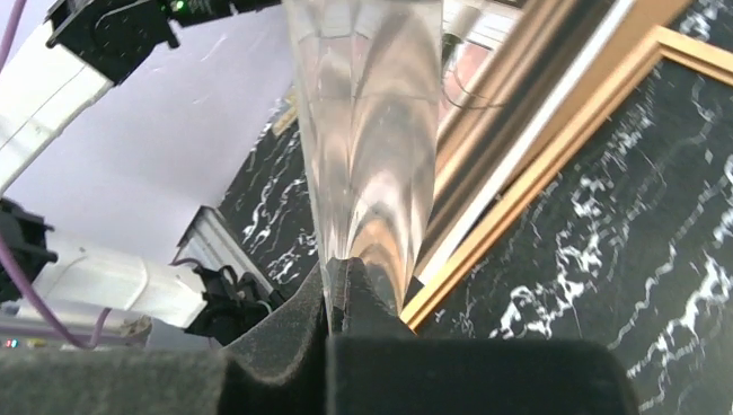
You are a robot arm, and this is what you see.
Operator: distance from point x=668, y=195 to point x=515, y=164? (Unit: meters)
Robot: About 0.156 m.
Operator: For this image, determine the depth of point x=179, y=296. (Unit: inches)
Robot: About 23.3 in.
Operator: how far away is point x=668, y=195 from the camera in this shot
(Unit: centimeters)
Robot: About 45.9 cm.
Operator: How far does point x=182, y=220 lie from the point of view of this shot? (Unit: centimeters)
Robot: About 92.6 cm.
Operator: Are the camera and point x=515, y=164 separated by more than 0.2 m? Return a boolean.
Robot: True
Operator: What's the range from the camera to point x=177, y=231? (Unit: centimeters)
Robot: About 93.1 cm.
